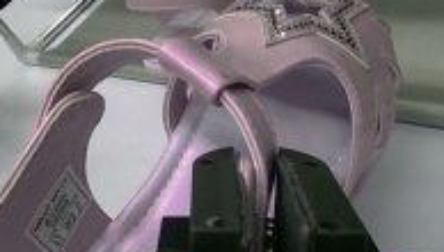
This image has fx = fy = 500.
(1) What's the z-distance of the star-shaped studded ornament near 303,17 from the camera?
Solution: 6.0in
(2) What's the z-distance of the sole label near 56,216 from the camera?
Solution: 6.2in
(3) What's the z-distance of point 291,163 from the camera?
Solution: 4.0in
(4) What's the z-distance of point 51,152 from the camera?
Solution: 6.0in
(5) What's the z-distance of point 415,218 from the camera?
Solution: 7.6in
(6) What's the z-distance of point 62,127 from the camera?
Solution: 6.2in
